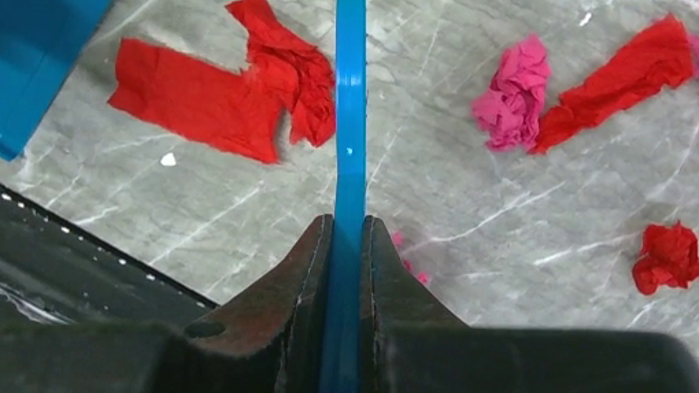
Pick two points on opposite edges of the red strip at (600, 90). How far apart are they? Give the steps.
True span ≈ 9.6 cm
Opposite edges: (540, 123), (688, 43)
Span in the image = √((688 - 540)² + (123 - 43)²) = 168 px
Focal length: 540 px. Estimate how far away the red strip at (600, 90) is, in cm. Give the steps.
Depth = focal length · true span / span in the image = 540 · 9.6 / 168 = 30.9 cm
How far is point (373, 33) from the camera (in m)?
0.315
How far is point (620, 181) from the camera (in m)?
0.338
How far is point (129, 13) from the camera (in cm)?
31.2
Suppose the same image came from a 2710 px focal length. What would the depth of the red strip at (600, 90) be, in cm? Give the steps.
Depth = focal length · true span / span in the image = 2710 · 9.6 / 168 = 154.9 cm
